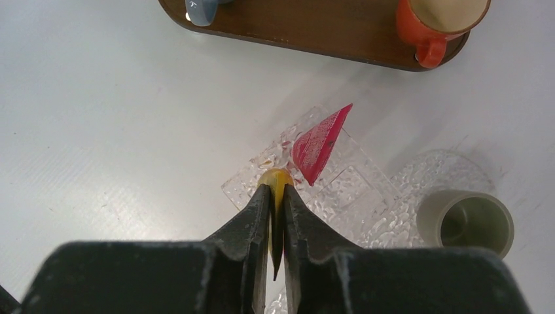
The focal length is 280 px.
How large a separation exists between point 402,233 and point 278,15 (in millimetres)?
252

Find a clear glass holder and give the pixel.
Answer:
(347, 176)

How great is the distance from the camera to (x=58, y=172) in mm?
288

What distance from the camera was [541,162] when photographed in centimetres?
29.5

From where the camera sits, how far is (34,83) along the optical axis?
289 mm

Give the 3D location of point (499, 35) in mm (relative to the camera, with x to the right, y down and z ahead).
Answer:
(232, -129, 296)

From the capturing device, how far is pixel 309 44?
271 millimetres

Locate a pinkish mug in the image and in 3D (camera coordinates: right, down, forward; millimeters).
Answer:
(410, 25), at (107, -108, 229)

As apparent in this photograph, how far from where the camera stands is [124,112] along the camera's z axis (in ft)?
0.950

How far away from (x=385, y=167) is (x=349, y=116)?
6.4 centimetres

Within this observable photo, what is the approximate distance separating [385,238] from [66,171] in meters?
0.336

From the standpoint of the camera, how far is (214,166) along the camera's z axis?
29.0cm

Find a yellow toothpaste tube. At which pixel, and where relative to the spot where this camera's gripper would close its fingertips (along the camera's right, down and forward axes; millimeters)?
(276, 180), offset (0, -6, -17)

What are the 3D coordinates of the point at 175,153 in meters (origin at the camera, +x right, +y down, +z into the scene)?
(-0.108, -0.004, 0.290)

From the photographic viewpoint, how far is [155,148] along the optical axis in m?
0.289

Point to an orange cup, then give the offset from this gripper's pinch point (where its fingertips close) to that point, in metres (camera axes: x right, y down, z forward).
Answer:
[438, 19], offset (0.128, -0.126, 0.072)

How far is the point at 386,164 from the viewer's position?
0.292m

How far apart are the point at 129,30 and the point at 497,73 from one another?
15.32 inches
